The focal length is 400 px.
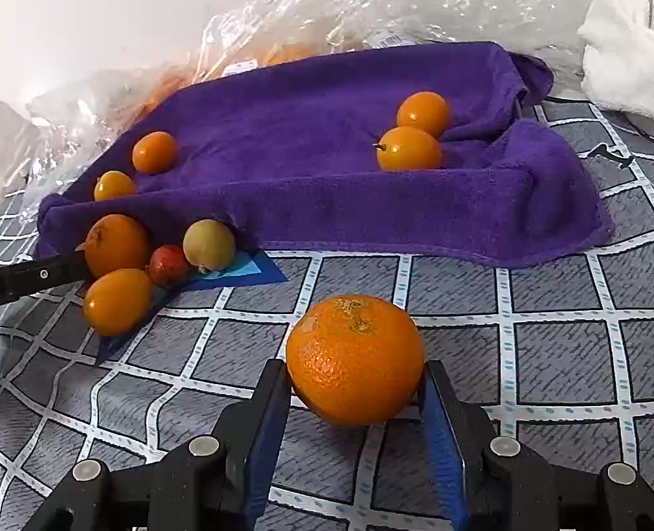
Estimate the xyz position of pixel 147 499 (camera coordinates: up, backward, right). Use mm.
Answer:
(-46, -64, -36)

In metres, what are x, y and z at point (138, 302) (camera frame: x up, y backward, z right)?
(-0.019, -0.191, -0.098)

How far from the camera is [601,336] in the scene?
0.119 metres

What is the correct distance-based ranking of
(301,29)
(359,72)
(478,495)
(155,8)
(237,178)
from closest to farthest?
(478,495)
(237,178)
(359,72)
(301,29)
(155,8)

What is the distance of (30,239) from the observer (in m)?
0.323

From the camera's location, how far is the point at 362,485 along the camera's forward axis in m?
0.112

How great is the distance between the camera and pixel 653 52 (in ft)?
0.523

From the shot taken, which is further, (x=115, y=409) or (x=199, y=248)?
(x=199, y=248)

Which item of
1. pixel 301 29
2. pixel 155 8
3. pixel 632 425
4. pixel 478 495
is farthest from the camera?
pixel 155 8

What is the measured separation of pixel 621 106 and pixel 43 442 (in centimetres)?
38.8

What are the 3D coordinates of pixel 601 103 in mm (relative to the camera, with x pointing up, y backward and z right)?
(112, -210, 185)

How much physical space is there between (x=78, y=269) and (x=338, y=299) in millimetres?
179

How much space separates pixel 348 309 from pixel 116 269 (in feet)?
0.503

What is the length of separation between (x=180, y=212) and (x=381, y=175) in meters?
0.112

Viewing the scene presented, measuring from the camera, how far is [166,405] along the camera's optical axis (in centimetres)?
15.1

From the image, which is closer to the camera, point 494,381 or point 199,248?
point 494,381

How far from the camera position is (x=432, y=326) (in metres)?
0.148

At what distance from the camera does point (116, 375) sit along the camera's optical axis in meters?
0.169

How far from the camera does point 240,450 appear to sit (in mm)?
77

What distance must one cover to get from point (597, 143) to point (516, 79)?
0.064 m

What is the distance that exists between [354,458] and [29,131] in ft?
2.333

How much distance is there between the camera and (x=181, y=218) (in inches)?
8.31
